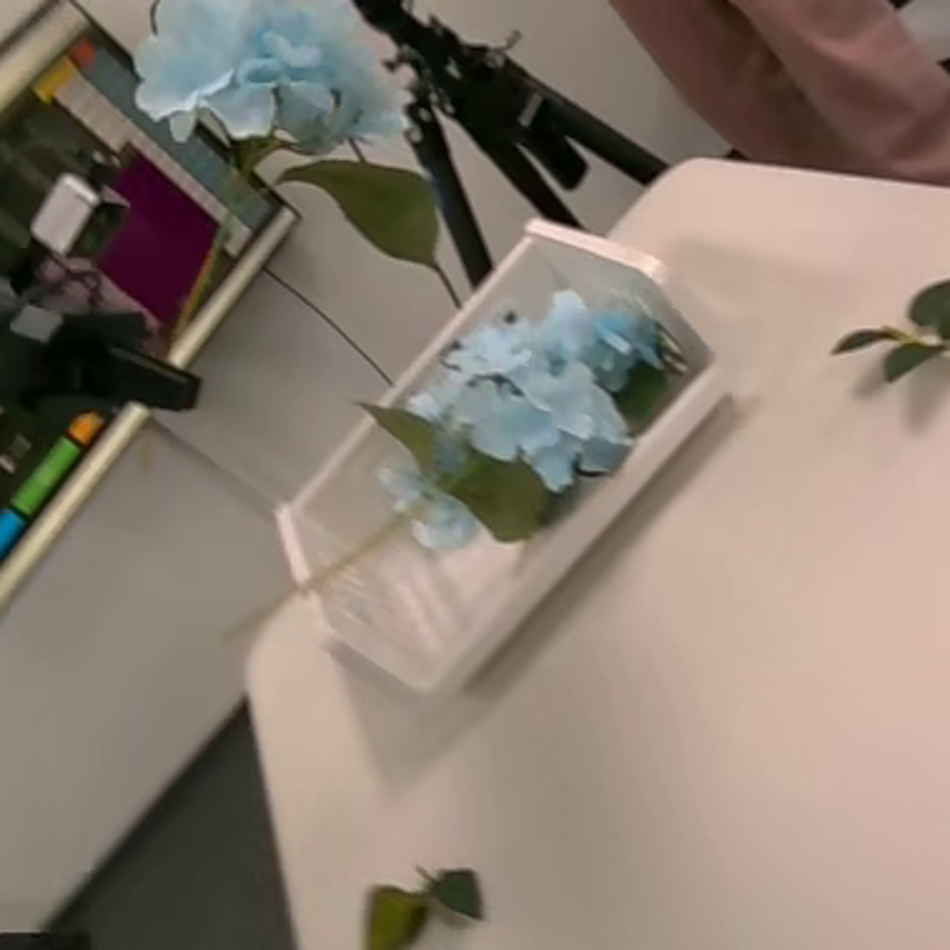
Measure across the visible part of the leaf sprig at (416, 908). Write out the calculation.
Real span ~ 7.7 cm
Edge pixels: (363, 934), (476, 880)
Apparent span = sqrt((476 - 363)**2 + (934 - 880)**2) = 125 px
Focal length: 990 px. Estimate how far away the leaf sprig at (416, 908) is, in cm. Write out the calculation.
Distance = focal length * real span / apparent span = 990 * 7.7 / 125 = 61.0 cm
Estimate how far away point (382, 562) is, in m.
0.93
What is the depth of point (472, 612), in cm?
80.1
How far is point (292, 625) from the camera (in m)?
1.04
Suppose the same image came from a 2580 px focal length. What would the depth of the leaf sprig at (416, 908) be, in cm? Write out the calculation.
Distance = focal length * real span / apparent span = 2580 * 7.7 / 125 = 158.9 cm
